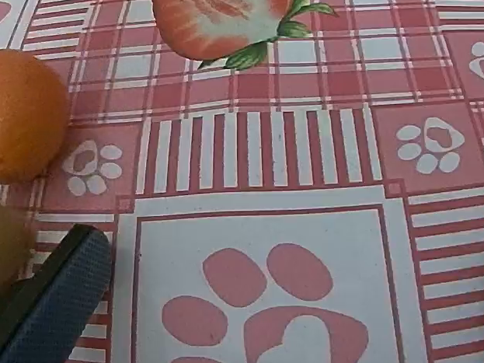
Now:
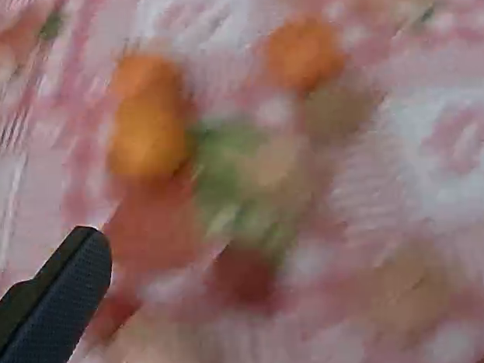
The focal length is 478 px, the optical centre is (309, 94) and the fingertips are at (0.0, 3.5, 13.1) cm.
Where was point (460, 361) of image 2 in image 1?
out of view
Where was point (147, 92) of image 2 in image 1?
out of view
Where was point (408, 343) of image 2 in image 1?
out of view
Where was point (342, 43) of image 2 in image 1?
[114, 81]
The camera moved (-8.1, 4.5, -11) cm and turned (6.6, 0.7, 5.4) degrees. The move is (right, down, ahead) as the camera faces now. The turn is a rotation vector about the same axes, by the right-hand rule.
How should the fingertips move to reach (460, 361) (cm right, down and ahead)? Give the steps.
Match in image 1: out of view, so can't triangulate
Depth by eye ≈ 14.1 cm
Right of the camera ≈ 5.2 cm
Down from the camera ≈ 9.3 cm
Offset = (right, down, depth) - fingertips = (5.2, 9.3, 14.1) - (0.0, 3.5, 13.1) = (5.2, 5.8, 1.0) cm
Is that point where the fingertips would close? no
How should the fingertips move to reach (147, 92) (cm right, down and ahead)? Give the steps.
Match in image 1: out of view, so can't triangulate
Depth by eye ≈ 20.2 cm
Right of the camera ≈ -7.1 cm
Down from the camera ≈ -0.1 cm
Offset = (right, down, depth) - fingertips = (-7.1, -0.1, 20.2) - (0.0, 3.5, 13.1) = (-7.1, -3.6, 7.1) cm
Is that point where the fingertips would close? no
